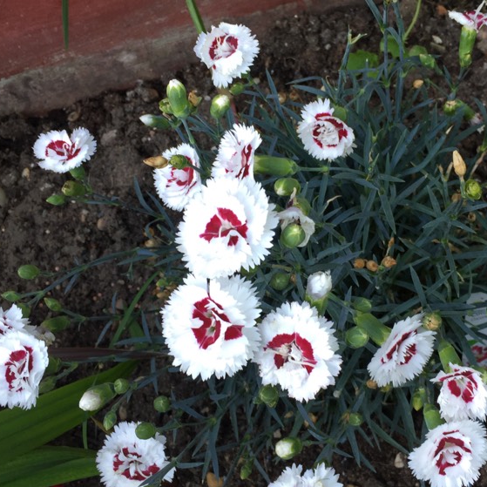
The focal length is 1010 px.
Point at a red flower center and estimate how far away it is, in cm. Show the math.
Position in the image: (213, 323)
Edge pixels: (195, 302), (226, 340)
Span in the image = sqrt((226 - 195)^2 + (340 - 302)^2) = 49 px
Real span ≈ 2.0 cm
Distance = focal length * real span / span in the image = 1010 * 2.0 / 49 = 41.2 cm
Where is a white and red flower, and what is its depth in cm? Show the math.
Position in the image: (212, 326)
Edge pixels: (192, 377), (234, 275)
Span in the image = sqrt((234 - 192)^2 + (377 - 275)^2) = 110 px
Real span ≈ 4.4 cm
Distance = focal length * real span / span in the image = 1010 * 4.4 / 110 = 40.4 cm
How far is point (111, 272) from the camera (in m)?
0.61
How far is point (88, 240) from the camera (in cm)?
61.6
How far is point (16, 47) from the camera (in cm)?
61.9
